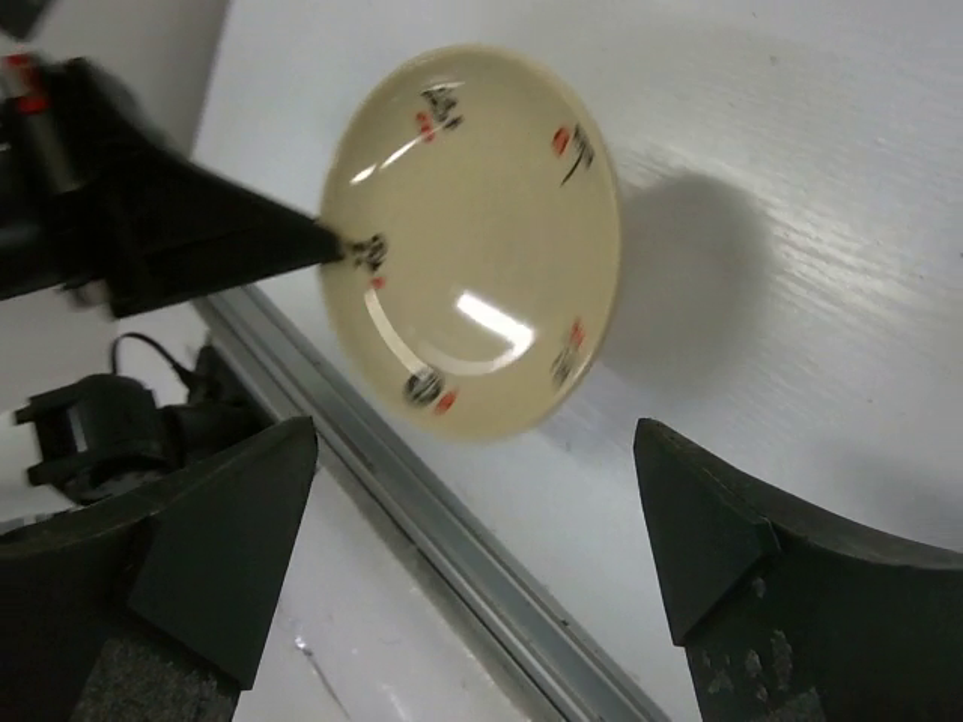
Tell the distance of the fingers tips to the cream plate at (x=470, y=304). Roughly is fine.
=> ~10 cm
